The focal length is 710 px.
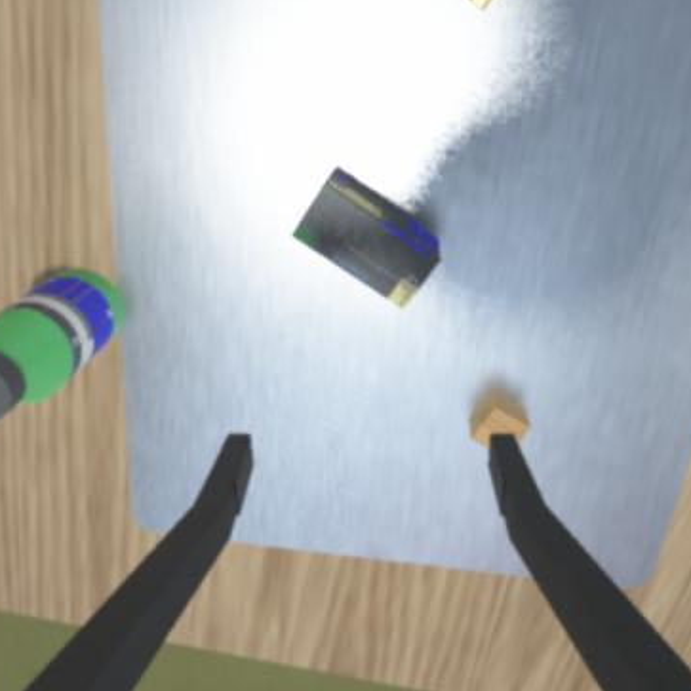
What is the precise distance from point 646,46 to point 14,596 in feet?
1.750

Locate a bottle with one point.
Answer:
(35, 345)

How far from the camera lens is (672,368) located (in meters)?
0.397

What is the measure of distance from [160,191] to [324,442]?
17.5cm

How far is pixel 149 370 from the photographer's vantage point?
1.406 ft

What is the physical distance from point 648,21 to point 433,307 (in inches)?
6.72

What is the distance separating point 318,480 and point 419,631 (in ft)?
0.464

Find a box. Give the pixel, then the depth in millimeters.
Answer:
(368, 238), 342 millimeters

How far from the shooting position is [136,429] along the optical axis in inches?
17.55

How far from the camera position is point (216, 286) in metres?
0.403

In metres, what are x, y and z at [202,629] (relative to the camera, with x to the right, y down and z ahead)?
(-0.104, 0.207, 0.509)

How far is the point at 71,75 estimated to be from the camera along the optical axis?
1.203ft

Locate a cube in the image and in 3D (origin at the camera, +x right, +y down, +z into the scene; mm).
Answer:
[497,417], at (85, 41, 393)

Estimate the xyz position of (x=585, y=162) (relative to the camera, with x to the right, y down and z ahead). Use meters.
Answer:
(0.121, -0.092, 0.359)

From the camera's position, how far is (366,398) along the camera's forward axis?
42.2 centimetres

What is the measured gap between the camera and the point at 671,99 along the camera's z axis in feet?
1.129

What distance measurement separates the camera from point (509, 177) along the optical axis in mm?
365
